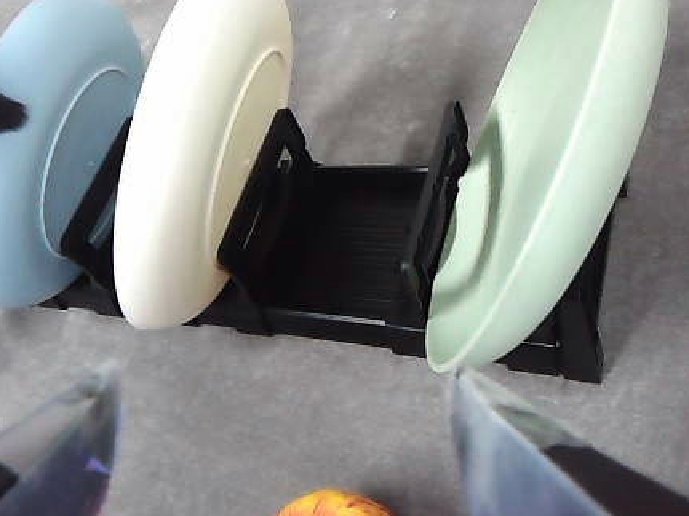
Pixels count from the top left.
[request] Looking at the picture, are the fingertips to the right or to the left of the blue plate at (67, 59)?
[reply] right
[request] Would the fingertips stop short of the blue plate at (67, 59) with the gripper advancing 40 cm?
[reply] no
